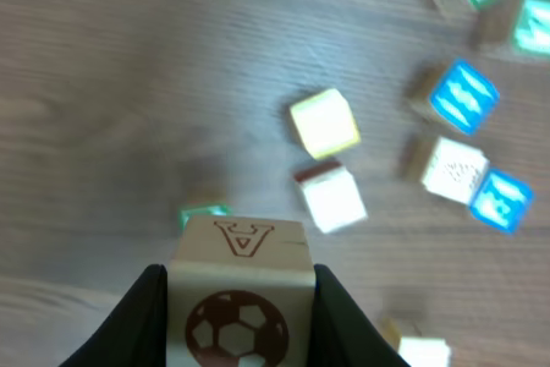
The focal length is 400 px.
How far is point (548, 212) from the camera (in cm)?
27.5
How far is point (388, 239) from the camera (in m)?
0.27
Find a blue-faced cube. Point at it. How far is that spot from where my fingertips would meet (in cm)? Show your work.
Where the fingertips would meet: pixel (223, 288), depth: about 9.5 cm
Blue-faced cube: pixel (504, 195), depth: about 23.8 cm
Forward = object depth - fingertip depth = 23.8 - 9.5 = 14.3 cm
Right of the fingertips: about 16.8 cm
Down from the fingertips: about -0.5 cm
Straight-line distance = sqrt(forward^2 + right^2 + down^2) = sqrt(14.3^2 + 16.8^2 + (-0.5)^2) = 22.1 cm
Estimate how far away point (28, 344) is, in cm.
27.8
